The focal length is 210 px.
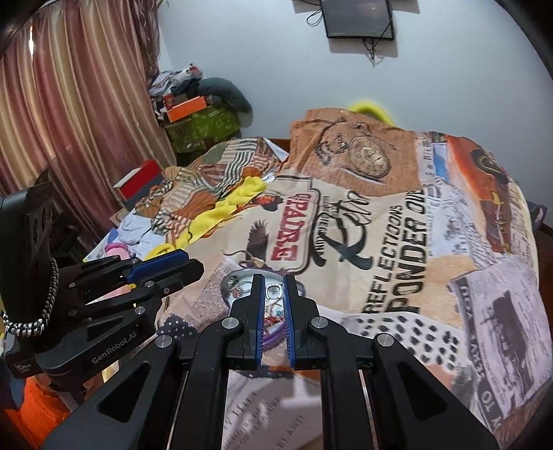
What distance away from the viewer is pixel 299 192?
0.505m

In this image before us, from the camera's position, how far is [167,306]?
291 millimetres

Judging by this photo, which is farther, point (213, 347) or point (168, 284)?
point (168, 284)

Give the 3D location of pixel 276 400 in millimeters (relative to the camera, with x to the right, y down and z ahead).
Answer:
(6, 150, 142)

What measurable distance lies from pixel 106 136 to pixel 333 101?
5.613 ft

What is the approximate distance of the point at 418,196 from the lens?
0.333 m

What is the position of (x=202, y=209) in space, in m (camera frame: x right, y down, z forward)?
(-0.232, -0.068, 0.705)

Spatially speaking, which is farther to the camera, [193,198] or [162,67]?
[162,67]

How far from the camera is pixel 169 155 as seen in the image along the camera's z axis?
1629 mm

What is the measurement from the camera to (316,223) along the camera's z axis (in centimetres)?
32.9

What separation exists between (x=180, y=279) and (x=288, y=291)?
88mm

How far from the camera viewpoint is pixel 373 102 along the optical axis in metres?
1.056

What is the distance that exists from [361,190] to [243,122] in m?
1.525

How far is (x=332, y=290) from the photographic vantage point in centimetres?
25.5

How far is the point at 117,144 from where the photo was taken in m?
1.295

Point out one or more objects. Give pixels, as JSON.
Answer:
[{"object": "small silver ring", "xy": [275, 291]}]

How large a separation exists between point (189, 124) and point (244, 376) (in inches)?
61.74

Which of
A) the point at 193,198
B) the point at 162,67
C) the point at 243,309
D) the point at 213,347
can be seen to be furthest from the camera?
the point at 162,67
